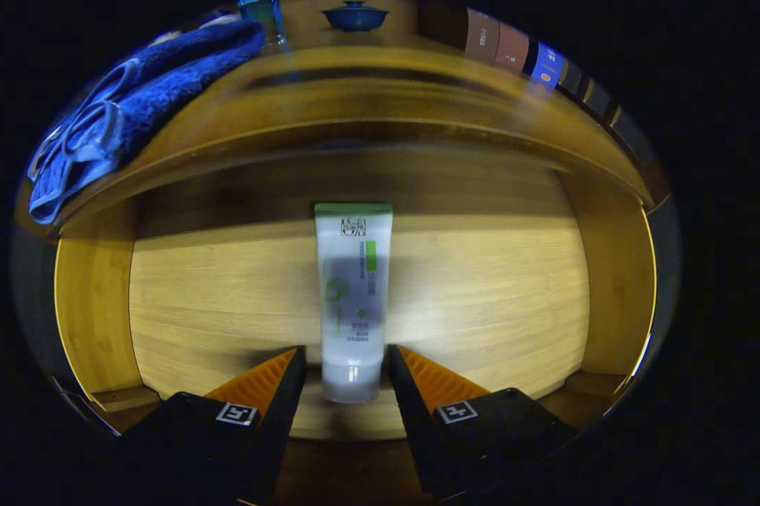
1. Is the tube small enough across to fit a 2 cm opening? Return a boolean.
false
